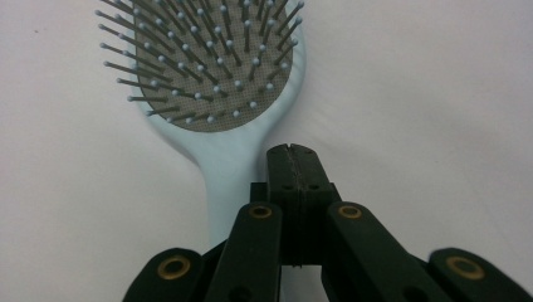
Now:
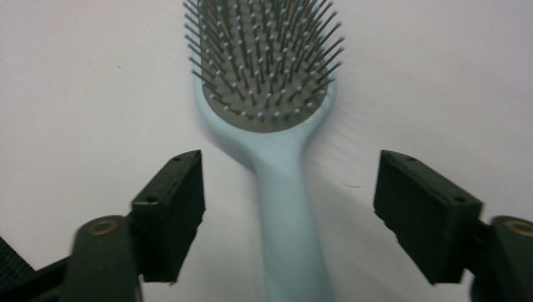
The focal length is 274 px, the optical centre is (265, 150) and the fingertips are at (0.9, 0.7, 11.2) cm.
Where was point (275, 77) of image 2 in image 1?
[223, 62]
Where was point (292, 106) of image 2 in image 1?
[243, 98]
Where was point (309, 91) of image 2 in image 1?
[264, 76]
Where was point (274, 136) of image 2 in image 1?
[222, 135]
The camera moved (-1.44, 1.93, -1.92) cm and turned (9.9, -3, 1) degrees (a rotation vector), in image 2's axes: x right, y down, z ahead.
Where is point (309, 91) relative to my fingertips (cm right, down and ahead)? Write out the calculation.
In image 1: (264, 76)
Lens distortion: small
Without the rotation = (264, 76) rotated by (-9.9, 3, -1) degrees = (277, 125)
Shift in y = 125 − 91 = 34 px
Pixels from centre = 125 − 150 = -25 px
Depth = (focal length × move down − pixels from centre × move ahead) / shift = (274 × 1.93 − (-25) × (-1.92)) / 34 = (528.82 − 48) / 34 = 480.82 / 34 = 14.1 cm
Right of the camera = (x − centre x) × depth / focal length = (309 − 265) × 14.1 / 274 = 2.3 cm
Down from the camera = (y − centre y) × depth / focal length = (91 − 150) × 14.1 / 274 = -3.0 cm
Offset = (right, down, depth) − fingertips = (2.3, -3.0, 14.1) − (0.9, 0.7, 11.2) = (1.4, -3.7, 2.9) cm
Would closing now pinch that exact spot? no
